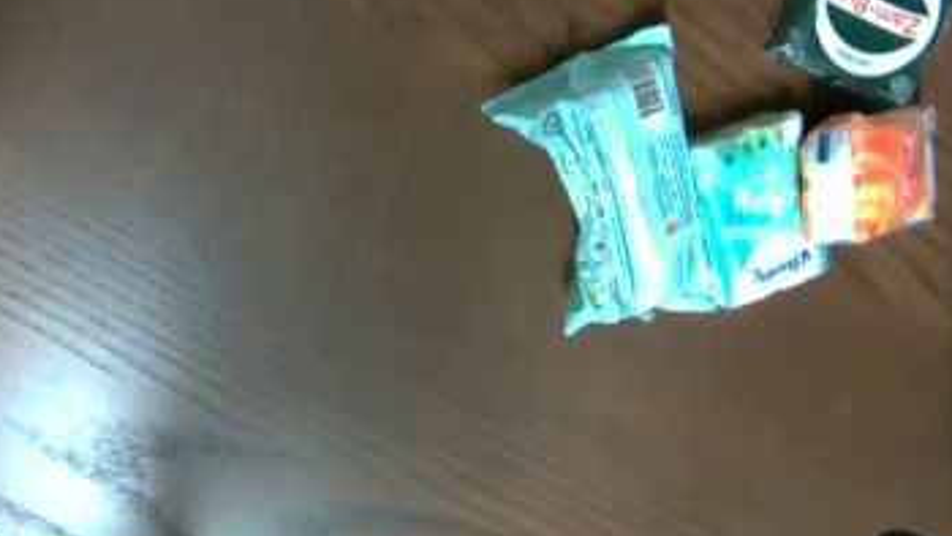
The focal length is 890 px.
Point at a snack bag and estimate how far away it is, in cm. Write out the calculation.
Position in the image: (866, 151)
Endpoints: (802, 180), (933, 171)
Size in the image = √((933 - 802)² + (180 - 171)²) = 131 px
True size ≈ 5.6 cm
Distance = focal length × true size / size in the image = 890 × 5.6 / 131 = 38.0 cm
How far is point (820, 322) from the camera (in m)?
0.423
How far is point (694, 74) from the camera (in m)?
0.386
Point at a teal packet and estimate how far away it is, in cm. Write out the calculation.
Position in the image: (599, 110)
Endpoints: (574, 58), (625, 320)
Size in the image = √((625 - 574)² + (320 - 58)²) = 267 px
True size ≈ 10.8 cm
Distance = focal length × true size / size in the image = 890 × 10.8 / 267 = 36.0 cm
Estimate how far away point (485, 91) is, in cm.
37.1
